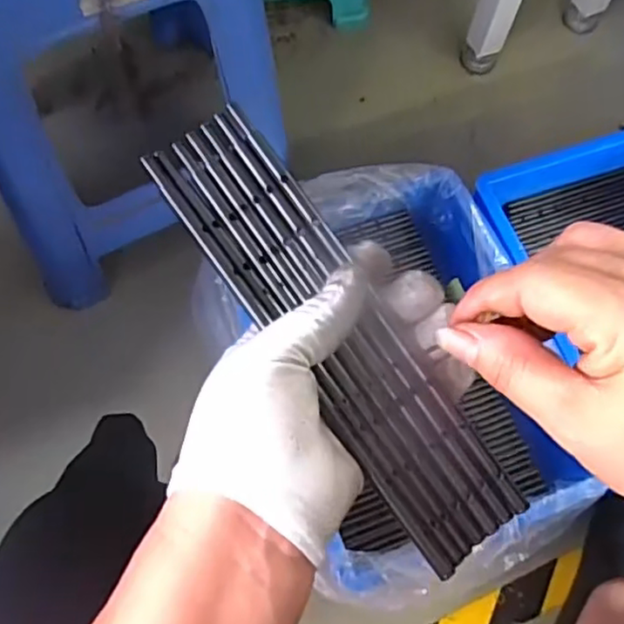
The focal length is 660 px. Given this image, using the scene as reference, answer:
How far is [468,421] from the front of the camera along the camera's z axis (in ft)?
0.964

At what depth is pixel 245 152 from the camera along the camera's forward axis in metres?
0.303

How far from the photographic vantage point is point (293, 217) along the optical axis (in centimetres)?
30.1

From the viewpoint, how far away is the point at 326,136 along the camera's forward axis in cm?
92.5

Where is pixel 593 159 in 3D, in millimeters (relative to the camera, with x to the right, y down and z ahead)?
(365, -197, 850)

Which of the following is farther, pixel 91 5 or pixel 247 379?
pixel 91 5

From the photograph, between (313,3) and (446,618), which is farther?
(313,3)

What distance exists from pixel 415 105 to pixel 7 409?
0.706 metres

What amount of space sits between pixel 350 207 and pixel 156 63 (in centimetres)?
47.6

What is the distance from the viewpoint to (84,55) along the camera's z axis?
97.8 centimetres

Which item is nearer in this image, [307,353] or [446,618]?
[307,353]

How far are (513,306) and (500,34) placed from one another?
0.841 meters

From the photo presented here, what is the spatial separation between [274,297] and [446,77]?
2.725 feet

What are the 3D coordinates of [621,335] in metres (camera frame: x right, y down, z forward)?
(0.102, 0.008, 0.216)

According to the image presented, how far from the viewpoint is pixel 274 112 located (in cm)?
73.8

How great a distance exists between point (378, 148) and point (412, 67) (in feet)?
0.560

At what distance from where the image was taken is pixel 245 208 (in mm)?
300

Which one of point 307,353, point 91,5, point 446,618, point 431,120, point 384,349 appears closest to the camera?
point 307,353

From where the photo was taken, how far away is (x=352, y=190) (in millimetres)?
771

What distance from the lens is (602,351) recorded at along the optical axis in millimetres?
219

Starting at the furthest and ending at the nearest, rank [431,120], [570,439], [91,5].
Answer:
1. [431,120]
2. [91,5]
3. [570,439]

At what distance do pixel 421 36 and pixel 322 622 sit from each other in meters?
0.864

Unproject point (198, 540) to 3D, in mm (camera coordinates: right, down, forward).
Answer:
(-40, 81, 232)
